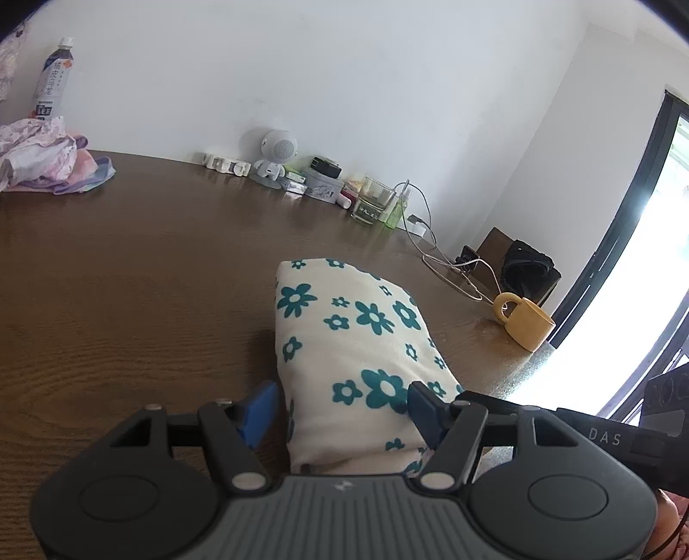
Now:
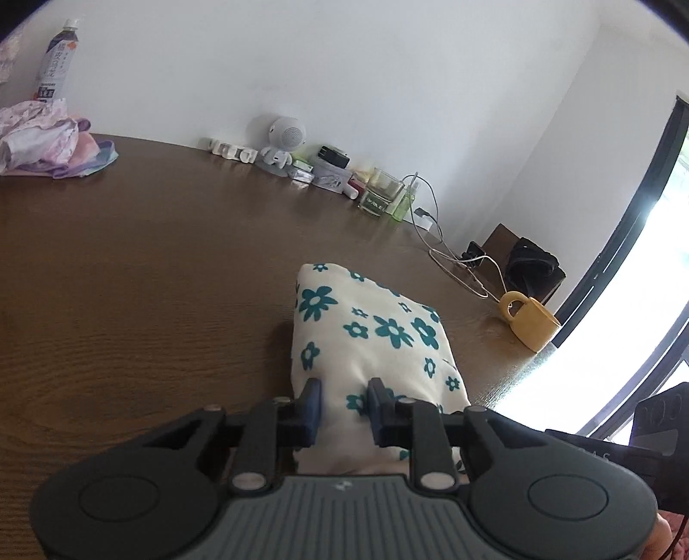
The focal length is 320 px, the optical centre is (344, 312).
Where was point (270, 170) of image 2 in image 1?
[264, 182]
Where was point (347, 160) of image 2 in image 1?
[339, 170]
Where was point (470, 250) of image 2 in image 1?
[464, 254]
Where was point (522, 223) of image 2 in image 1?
[516, 226]
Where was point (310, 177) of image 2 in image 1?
[303, 188]
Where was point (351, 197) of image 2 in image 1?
[344, 207]
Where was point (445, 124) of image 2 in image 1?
[435, 131]
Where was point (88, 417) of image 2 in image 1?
[92, 413]
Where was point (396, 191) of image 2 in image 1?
[388, 199]
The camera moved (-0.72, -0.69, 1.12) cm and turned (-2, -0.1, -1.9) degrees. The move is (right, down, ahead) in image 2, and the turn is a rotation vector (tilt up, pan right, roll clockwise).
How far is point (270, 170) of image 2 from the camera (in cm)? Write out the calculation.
Same point in image 1: (264, 182)
Lens distortion: too large to triangulate
Depth by eye ≈ 64.3 cm
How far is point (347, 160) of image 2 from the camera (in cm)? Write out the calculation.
Same point in image 1: (339, 170)
Lens distortion: too large to triangulate
Depth by eye ≈ 75.2 cm
